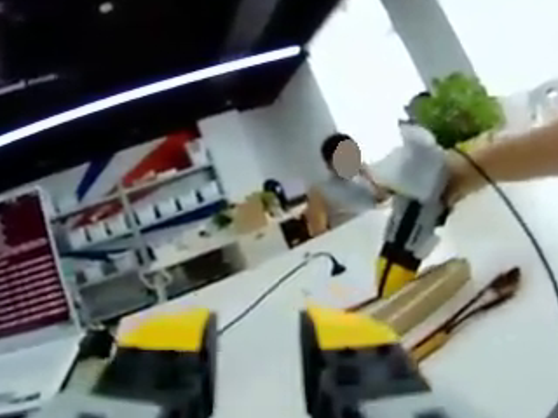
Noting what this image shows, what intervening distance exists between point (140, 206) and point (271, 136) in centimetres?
219.1

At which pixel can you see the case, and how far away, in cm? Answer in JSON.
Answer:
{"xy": [426, 291], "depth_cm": 43.6}

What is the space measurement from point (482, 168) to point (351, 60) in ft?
12.820

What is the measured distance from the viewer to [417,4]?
2732 mm

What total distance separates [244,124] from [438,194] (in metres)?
5.180

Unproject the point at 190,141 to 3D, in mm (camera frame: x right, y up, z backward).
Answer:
(-1304, 979, -5221)

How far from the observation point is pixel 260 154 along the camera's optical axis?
5342 millimetres

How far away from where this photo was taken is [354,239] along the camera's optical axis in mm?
1064

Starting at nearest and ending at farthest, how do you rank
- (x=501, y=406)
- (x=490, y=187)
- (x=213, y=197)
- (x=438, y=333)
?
1. (x=501, y=406)
2. (x=438, y=333)
3. (x=490, y=187)
4. (x=213, y=197)

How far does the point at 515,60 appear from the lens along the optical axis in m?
2.205

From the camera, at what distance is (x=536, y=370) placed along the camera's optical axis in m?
0.219

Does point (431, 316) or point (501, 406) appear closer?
point (501, 406)

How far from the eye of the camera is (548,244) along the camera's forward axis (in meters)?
0.404

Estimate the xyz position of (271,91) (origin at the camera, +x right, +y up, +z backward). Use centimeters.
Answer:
(-10.8, 171.6, -514.0)

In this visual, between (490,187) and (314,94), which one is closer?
(490,187)

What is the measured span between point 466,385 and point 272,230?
9.688 ft

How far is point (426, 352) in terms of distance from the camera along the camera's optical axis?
0.332 m

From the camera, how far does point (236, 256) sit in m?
3.273
